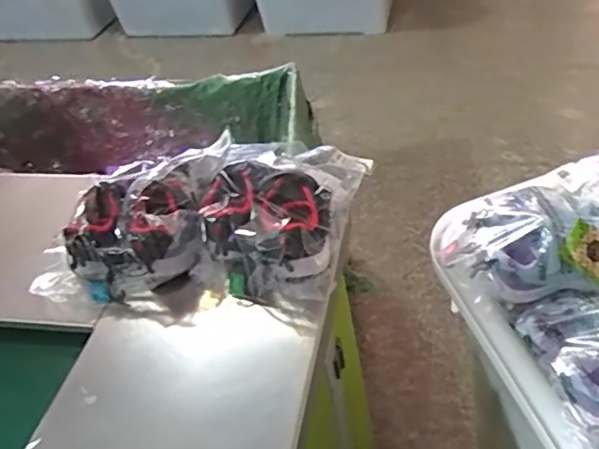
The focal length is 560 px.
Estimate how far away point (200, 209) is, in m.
0.611
